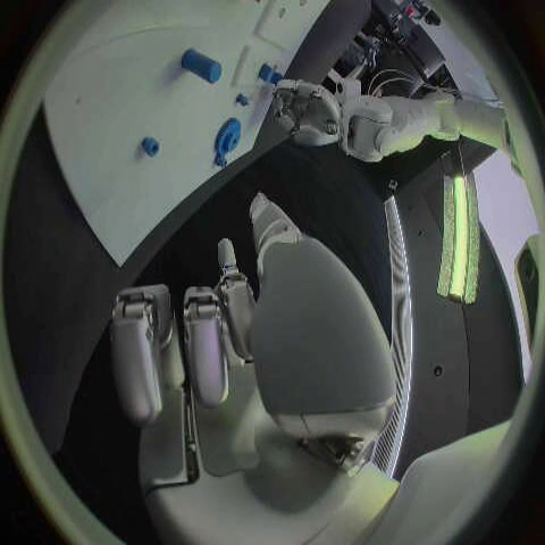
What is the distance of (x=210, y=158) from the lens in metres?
0.241

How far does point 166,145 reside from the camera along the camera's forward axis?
135 mm

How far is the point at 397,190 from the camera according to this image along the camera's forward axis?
1.911 m

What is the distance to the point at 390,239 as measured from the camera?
1.716 meters

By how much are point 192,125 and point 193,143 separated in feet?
0.093

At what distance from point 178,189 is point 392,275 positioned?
2.037 meters

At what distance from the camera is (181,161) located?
179mm

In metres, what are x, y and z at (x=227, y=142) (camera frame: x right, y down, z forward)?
(-0.072, -0.185, 0.228)

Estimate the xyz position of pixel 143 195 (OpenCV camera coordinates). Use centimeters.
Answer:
(-16.1, -8.0, 14.9)

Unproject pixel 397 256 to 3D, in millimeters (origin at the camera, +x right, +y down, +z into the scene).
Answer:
(1605, -166, 1490)

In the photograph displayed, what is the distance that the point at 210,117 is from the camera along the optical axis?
0.168 meters

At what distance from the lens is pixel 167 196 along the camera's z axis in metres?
0.200

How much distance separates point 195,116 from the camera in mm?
143

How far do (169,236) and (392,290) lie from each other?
194.2cm

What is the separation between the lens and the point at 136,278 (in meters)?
0.242

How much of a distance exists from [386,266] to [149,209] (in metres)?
1.997

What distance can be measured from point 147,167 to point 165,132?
3.8cm
